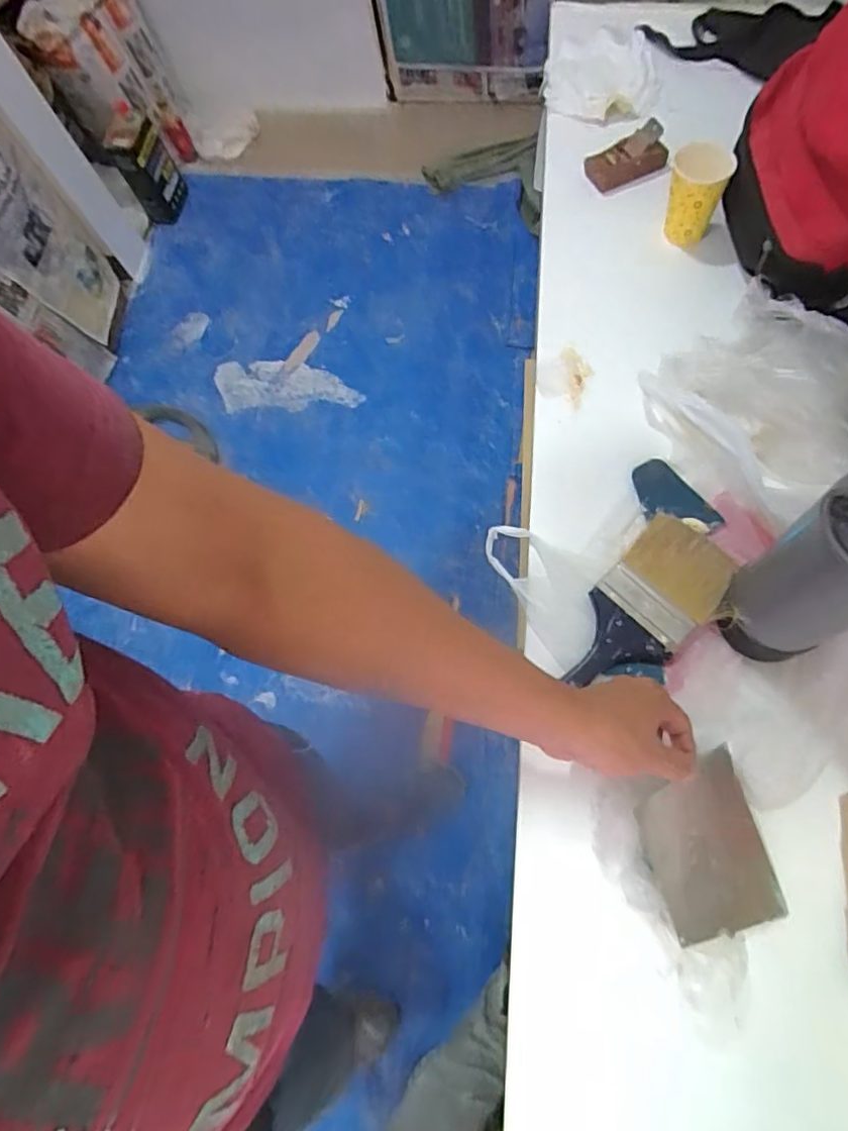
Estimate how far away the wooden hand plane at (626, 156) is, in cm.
78.7
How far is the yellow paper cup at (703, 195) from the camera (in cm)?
73.2
